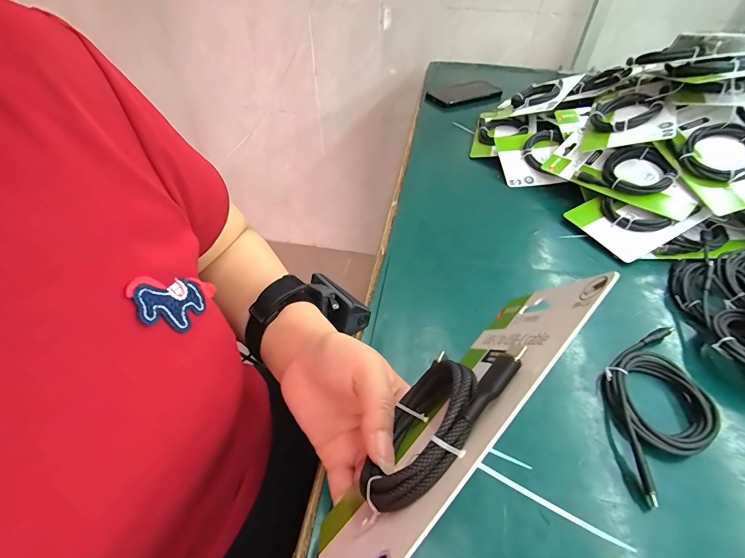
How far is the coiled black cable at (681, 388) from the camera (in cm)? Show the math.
Edge pixels: (670, 328), (650, 507)
Real size ≈ 14.9 cm
Size in pixels = √((670 − 650)² + (507 − 328)²) = 180 px
Focal length ≈ 370 px
Distance = focal length × real size ÷ size in pixels = 370 × 14.9 ÷ 180 = 30.6 cm
